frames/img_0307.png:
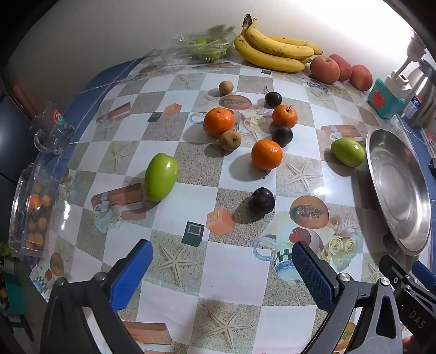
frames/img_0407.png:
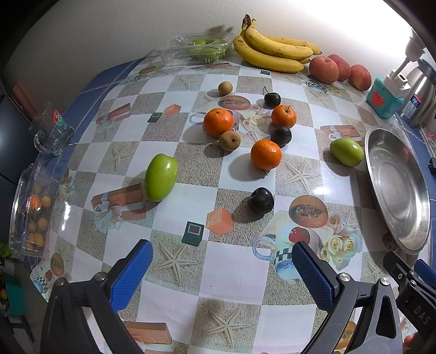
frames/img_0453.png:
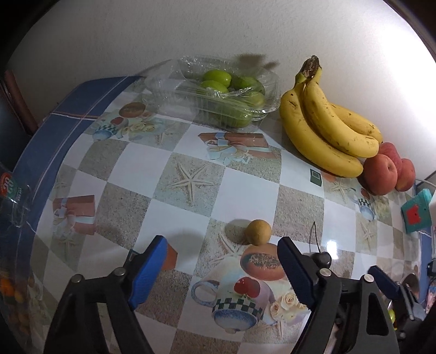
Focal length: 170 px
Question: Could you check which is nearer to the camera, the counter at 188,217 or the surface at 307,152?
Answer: counter at 188,217

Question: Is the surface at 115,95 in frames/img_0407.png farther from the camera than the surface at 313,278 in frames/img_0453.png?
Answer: Yes

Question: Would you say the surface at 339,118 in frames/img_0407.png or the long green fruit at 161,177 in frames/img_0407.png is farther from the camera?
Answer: surface at 339,118 in frames/img_0407.png

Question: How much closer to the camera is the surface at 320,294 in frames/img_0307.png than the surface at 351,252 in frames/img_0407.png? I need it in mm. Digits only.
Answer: 88

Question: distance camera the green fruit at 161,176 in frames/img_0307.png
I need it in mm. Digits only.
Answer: 168

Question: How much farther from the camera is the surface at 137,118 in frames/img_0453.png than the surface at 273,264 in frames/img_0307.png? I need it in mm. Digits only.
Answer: 67

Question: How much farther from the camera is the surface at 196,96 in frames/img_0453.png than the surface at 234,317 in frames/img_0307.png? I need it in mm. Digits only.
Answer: 45

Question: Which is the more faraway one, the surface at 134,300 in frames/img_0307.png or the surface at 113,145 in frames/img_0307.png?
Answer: surface at 113,145 in frames/img_0307.png

